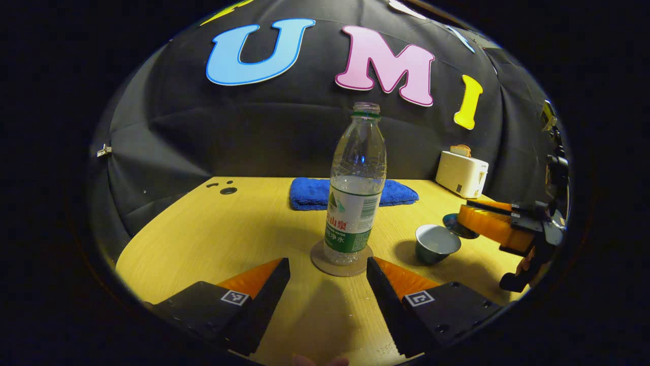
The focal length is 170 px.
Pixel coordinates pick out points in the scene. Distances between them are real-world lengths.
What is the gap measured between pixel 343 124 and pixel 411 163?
311 millimetres

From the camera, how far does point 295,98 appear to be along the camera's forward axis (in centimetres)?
38.0

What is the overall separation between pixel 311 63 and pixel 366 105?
346 mm

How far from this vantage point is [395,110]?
1.387ft

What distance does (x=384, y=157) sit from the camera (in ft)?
0.519

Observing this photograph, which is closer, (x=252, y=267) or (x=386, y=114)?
(x=252, y=267)

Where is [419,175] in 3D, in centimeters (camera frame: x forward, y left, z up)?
(58.0, -38.2, 4.7)

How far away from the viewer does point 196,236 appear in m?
0.236

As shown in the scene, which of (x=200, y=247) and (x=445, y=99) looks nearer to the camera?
(x=200, y=247)

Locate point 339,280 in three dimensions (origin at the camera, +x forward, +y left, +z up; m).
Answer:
(0.195, -0.020, -0.154)

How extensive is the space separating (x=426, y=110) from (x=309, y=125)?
1.339ft

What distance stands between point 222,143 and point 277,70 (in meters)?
0.296

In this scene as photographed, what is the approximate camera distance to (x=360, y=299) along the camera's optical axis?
162mm

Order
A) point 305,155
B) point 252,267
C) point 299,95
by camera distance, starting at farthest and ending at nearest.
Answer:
point 305,155 → point 299,95 → point 252,267

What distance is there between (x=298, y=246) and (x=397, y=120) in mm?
485

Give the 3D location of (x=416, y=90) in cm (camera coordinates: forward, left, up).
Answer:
(37.7, -29.3, 34.9)

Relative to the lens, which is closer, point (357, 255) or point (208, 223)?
point (357, 255)

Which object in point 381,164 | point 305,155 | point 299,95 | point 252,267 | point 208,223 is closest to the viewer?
point 381,164

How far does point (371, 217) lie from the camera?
0.183m

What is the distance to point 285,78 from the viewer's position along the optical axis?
1.115ft

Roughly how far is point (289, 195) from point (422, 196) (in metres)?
0.413

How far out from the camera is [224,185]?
45.6 centimetres

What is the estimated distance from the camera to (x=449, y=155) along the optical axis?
493mm
